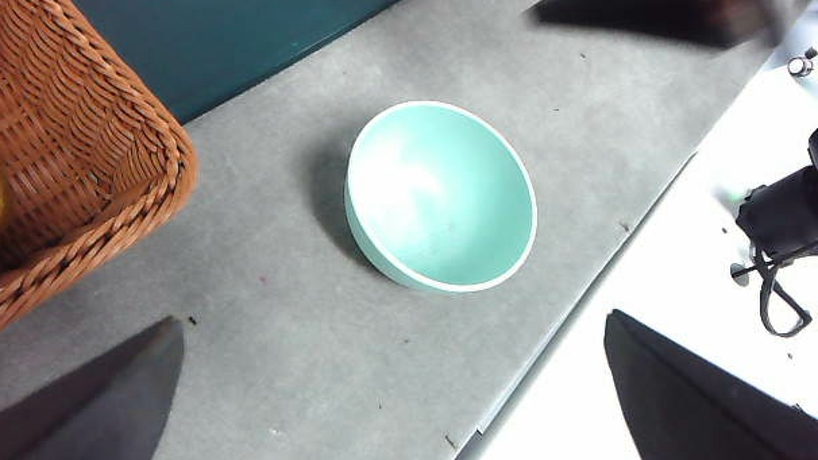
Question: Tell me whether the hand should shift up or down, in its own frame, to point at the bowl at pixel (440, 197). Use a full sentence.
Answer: In the gripper frame, the vertical direction toward the bowl at pixel (440, 197) is down.

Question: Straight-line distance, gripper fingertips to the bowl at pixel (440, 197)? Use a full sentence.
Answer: The separation between the fingertips and the bowl measures 30.1 centimeters.

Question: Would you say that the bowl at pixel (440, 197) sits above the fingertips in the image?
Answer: Yes.

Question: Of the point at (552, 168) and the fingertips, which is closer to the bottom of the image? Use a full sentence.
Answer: The fingertips are nearer the bottom of the image than the point at (552, 168).

